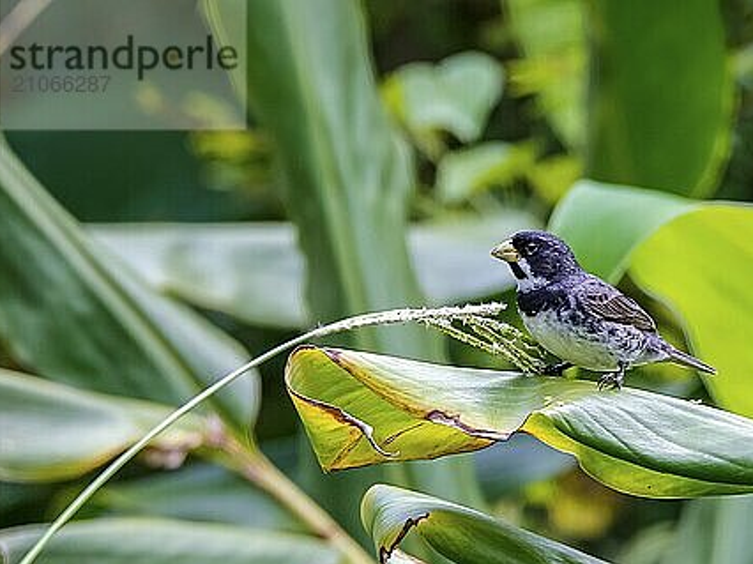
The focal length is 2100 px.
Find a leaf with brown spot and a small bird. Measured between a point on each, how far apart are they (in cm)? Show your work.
Leaf with brown spot: pixel (552, 416), depth ≈ 76.8 cm
Small bird: pixel (582, 312), depth ≈ 88.3 cm
Difference across the image ≈ 4.3 cm
Depth difference = 88.3 - 76.8 = 11.5 cm
Total distance = sqrt(difference across the image^2 + depth difference^2) = sqrt(4.3^2 + 11.5^2) = 12.3 cm
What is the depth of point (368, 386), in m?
0.779
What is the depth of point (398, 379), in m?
0.788
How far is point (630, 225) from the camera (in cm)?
101.6
